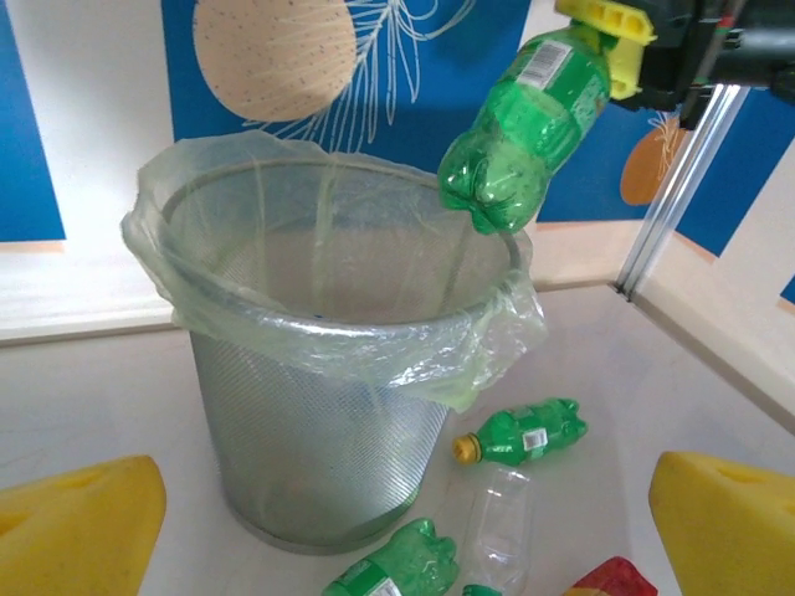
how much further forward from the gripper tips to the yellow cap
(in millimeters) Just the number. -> 329
